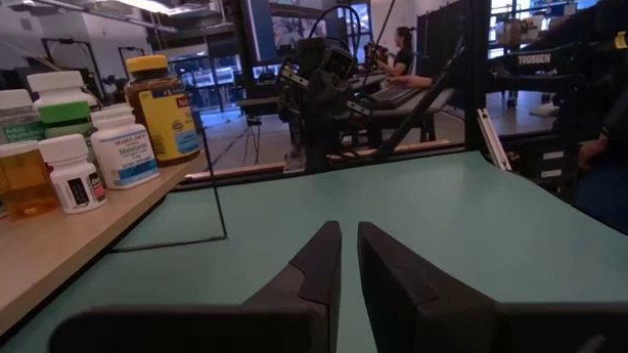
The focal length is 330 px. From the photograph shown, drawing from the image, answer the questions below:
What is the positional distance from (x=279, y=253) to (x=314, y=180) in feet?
0.925

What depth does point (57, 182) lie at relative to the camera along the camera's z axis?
29.3 cm

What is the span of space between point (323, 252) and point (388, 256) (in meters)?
0.016

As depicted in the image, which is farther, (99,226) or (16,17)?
(16,17)

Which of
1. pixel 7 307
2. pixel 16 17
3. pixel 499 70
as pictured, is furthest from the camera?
pixel 16 17

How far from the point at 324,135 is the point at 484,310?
731 mm

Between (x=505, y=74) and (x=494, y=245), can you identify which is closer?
(x=494, y=245)

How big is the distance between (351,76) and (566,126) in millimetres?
527

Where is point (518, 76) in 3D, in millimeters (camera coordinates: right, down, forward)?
(449, -221, 718)

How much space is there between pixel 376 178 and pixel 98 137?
0.495 meters

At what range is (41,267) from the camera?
0.212 meters

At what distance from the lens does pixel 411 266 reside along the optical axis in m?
0.072

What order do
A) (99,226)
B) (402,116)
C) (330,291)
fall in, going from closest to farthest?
(330,291), (99,226), (402,116)

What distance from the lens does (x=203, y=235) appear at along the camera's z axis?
1.814ft

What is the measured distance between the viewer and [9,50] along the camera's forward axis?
4.076 m

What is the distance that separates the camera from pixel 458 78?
0.711 m

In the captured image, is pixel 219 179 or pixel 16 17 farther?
pixel 16 17

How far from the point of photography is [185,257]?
49.2 centimetres

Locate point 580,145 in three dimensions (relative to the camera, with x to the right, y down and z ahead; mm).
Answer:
(603, -70, 734)

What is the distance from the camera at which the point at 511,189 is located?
0.545 meters

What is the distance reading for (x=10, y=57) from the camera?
13.427ft

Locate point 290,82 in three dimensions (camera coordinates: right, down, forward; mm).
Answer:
(-40, -165, 582)

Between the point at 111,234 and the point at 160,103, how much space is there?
0.648 ft
